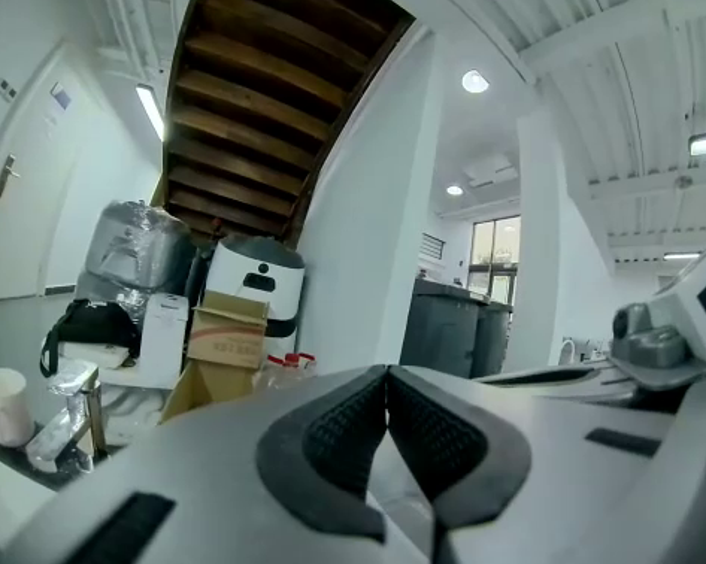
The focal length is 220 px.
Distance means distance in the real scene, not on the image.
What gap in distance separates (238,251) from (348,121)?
55.99 inches

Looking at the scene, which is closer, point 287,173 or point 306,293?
point 306,293

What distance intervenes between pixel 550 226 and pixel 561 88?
1.189 m

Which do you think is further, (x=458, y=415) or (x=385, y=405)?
(x=385, y=405)

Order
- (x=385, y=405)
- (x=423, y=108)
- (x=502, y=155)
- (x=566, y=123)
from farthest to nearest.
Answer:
(x=502, y=155) > (x=566, y=123) > (x=423, y=108) > (x=385, y=405)

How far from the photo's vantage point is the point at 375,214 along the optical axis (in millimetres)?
892

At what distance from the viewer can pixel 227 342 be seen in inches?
36.40

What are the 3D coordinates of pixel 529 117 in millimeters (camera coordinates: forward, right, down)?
(1048, 1214, -1153)

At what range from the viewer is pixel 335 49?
98.4 centimetres

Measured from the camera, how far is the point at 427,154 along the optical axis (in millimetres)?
740

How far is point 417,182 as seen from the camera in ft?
2.371

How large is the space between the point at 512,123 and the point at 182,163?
5806mm

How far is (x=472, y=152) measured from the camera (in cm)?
491.2

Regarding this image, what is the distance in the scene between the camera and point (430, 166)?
0.747 metres

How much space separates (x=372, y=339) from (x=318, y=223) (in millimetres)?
1281

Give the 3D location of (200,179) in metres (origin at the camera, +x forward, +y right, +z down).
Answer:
(1.739, -1.380, -0.862)

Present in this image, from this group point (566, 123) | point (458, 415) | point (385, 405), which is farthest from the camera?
point (566, 123)

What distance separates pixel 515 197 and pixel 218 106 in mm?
7718

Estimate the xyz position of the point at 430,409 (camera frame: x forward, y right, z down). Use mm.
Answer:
(77, 27, 49)

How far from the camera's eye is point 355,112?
5.187 ft

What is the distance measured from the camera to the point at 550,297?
0.898 metres

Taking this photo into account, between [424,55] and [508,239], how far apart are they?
703.6 centimetres

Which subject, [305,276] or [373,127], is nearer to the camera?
[373,127]
